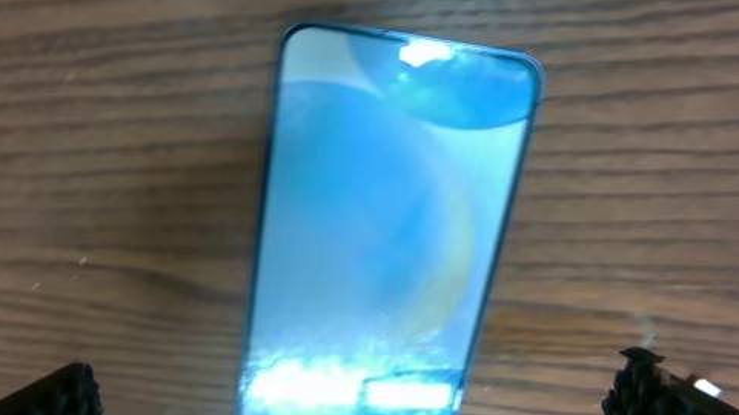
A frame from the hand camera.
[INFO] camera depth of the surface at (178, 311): 166 mm
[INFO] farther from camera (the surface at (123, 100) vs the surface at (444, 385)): the surface at (444, 385)
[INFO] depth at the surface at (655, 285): 173 mm
